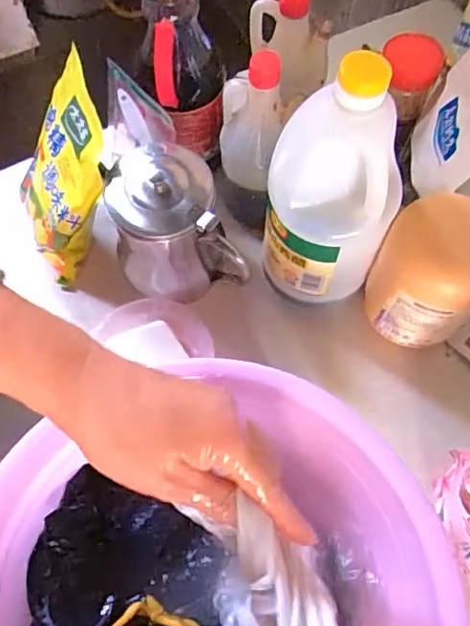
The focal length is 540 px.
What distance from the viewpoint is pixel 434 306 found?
1.615 ft

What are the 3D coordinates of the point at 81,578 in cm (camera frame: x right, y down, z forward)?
(-12.2, 21.2, 43.4)

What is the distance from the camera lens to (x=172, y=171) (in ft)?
1.73

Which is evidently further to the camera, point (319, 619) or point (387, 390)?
point (387, 390)

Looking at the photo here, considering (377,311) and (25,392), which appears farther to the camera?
(377,311)

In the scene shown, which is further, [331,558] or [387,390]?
[387,390]

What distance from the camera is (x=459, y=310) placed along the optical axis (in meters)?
0.48

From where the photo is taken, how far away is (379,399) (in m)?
0.57

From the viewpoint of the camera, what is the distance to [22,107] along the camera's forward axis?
4.884ft

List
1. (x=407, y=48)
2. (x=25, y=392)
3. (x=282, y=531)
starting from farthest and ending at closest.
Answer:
1. (x=407, y=48)
2. (x=282, y=531)
3. (x=25, y=392)

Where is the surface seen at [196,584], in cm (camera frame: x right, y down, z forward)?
(-3.2, 22.3, 45.0)

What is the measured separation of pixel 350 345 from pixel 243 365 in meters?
0.20

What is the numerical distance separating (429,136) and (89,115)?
34.4 cm

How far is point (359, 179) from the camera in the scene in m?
0.44

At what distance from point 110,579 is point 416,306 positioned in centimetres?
35.1

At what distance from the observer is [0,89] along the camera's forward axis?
4.828ft

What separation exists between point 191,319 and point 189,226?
0.13m

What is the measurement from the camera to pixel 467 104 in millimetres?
505

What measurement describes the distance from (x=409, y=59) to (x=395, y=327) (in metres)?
0.28

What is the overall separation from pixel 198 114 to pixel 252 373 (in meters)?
0.31

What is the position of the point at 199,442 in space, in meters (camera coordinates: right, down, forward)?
(-0.018, 0.064, 0.270)

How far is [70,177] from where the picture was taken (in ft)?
1.80

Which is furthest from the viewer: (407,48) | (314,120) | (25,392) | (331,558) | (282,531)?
(407,48)
